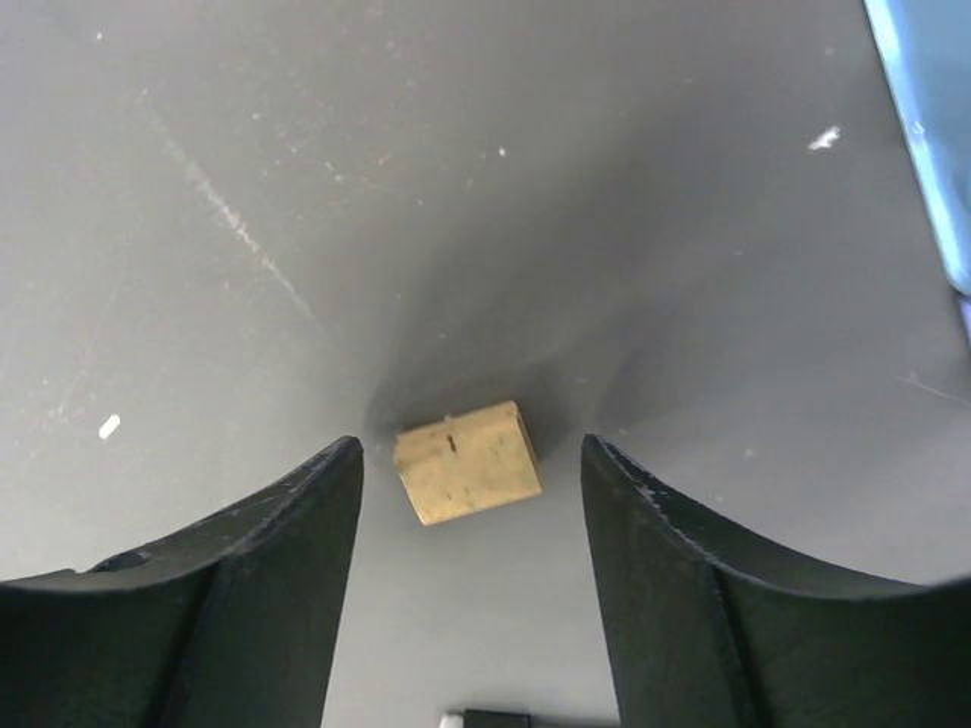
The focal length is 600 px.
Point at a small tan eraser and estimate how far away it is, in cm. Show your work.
Position in the image: (466, 463)
Opposite edges: (404, 482), (529, 446)
Apparent span = sqrt((529 - 404)^2 + (482 - 446)^2) = 130 px
Physical span: about 3.2 cm
Distance from the camera = focal length * physical span / apparent span = 600 * 3.2 / 130 = 14.8 cm
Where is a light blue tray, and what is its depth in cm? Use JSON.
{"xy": [921, 34], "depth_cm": 11.1}
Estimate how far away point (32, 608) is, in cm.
4.2
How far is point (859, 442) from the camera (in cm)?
15.7
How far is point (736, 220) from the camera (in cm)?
13.4
